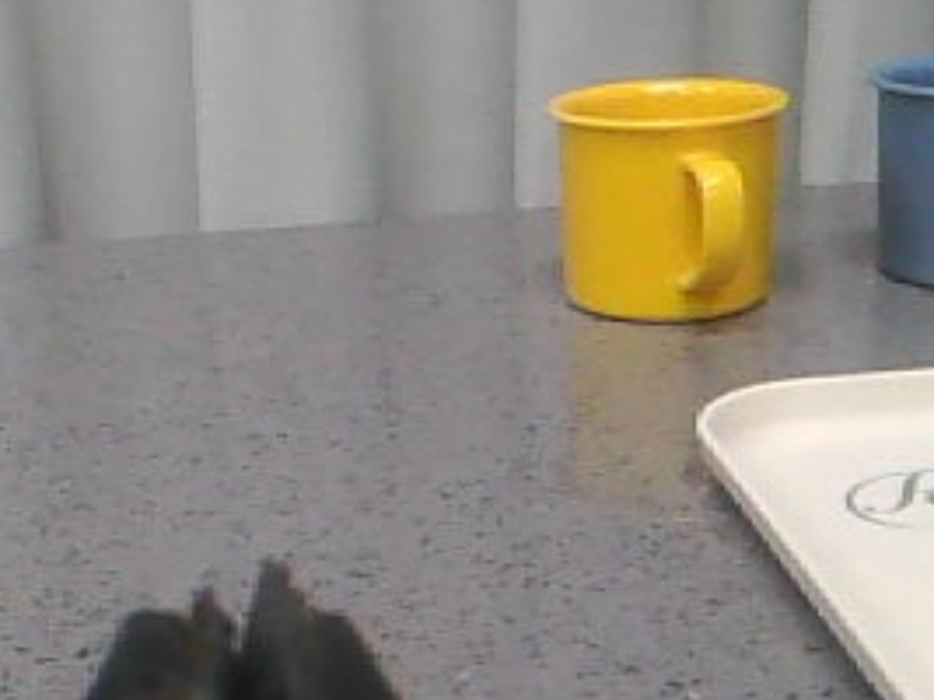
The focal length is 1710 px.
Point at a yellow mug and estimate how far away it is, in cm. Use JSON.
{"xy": [666, 159], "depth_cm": 53.4}
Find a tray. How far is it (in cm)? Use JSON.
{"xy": [890, 484], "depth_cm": 41.4}
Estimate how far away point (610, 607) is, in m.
0.368
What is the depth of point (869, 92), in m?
0.710
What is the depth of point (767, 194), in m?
0.546
